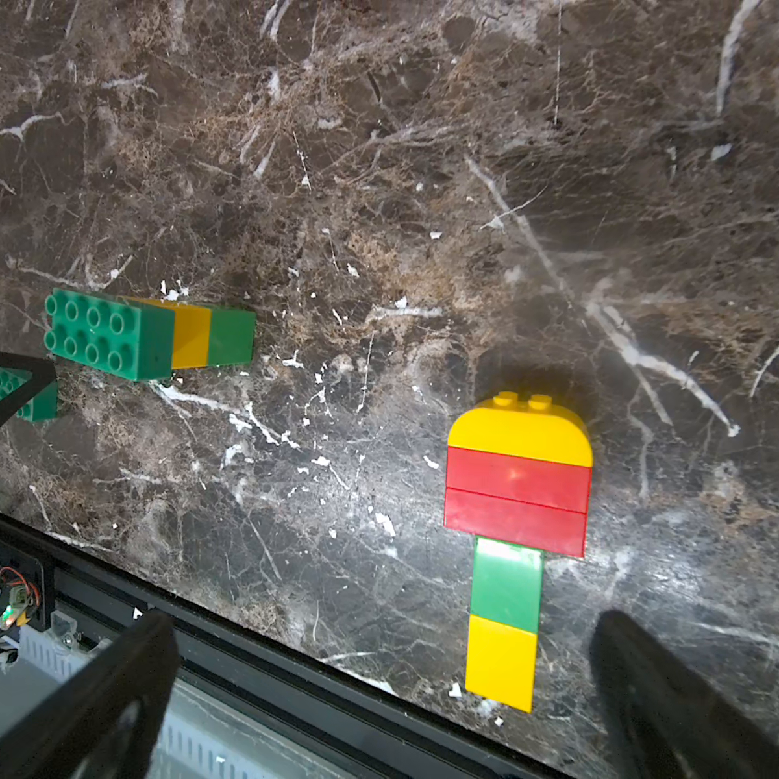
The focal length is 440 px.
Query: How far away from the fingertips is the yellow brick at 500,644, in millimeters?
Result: That's about 143 mm.
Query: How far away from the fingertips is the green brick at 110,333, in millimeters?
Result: That's about 182 mm.
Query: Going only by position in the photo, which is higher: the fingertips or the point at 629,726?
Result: The fingertips are higher in the photo.
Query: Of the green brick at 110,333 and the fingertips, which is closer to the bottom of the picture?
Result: The fingertips are closer to the bottom edge than the green brick at 110,333.
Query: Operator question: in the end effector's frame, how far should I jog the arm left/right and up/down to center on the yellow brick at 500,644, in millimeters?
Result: Go 55 mm to the right and 110 mm down.
